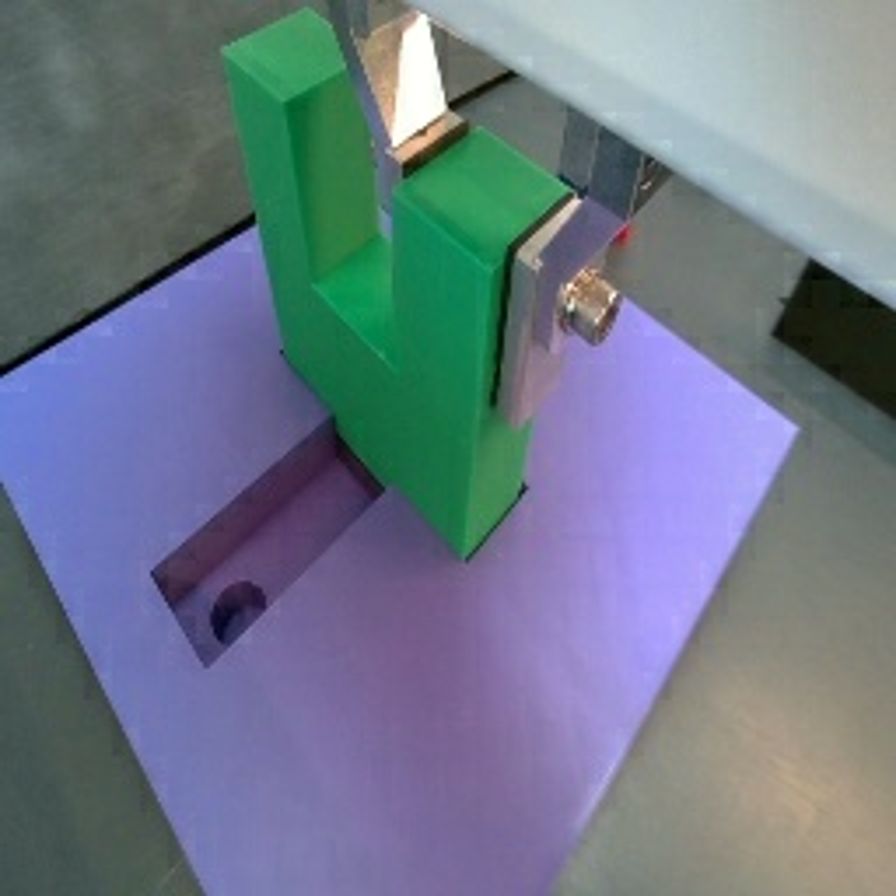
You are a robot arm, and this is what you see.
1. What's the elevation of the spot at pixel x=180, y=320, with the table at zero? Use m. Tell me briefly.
Its height is 0.053 m.
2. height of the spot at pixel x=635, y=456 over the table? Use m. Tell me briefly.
It's 0.053 m up.
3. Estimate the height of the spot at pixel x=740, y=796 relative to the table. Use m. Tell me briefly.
It's 0.000 m up.
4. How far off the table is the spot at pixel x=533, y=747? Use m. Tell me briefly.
It's 0.052 m up.
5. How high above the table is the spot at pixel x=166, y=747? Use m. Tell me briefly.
Its height is 0.052 m.
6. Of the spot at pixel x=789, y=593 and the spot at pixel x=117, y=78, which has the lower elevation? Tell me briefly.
The spot at pixel x=789, y=593 is lower.
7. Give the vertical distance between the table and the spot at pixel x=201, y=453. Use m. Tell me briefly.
Its height is 0.052 m.
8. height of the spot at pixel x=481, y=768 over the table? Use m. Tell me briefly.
Its height is 0.052 m.
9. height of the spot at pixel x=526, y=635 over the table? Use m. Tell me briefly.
It's 0.052 m up.
